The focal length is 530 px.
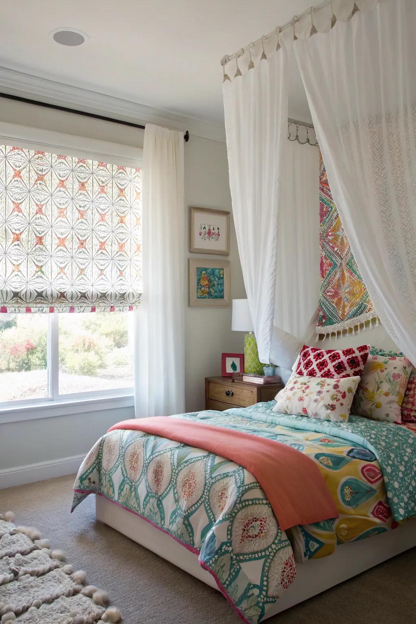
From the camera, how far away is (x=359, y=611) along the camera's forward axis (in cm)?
219

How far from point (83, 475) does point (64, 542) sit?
35 cm

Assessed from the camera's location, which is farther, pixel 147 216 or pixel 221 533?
pixel 147 216

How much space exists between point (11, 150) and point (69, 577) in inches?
110

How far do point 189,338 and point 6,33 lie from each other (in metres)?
2.59

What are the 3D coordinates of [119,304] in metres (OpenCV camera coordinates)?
(-0.69, -0.06, 4.15)

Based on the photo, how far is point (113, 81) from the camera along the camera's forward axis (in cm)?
384

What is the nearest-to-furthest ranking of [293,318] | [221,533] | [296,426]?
[221,533] → [296,426] → [293,318]

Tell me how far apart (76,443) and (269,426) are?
67.5 inches

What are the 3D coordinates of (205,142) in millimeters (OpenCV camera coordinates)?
(-20, -1513, 4746)

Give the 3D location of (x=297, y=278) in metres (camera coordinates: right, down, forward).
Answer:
(0.62, -0.24, 3.71)

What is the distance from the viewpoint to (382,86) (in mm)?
2158

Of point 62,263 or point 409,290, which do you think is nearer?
point 409,290

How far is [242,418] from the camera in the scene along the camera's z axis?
10.9 ft

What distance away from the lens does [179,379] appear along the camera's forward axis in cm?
436

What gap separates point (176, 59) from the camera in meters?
3.49

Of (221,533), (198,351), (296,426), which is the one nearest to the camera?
(221,533)

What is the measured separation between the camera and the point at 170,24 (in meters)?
3.05

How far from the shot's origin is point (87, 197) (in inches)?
160

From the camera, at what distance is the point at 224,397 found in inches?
169

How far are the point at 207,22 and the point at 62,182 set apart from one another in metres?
1.57

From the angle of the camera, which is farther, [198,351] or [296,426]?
[198,351]

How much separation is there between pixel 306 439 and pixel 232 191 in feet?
4.73
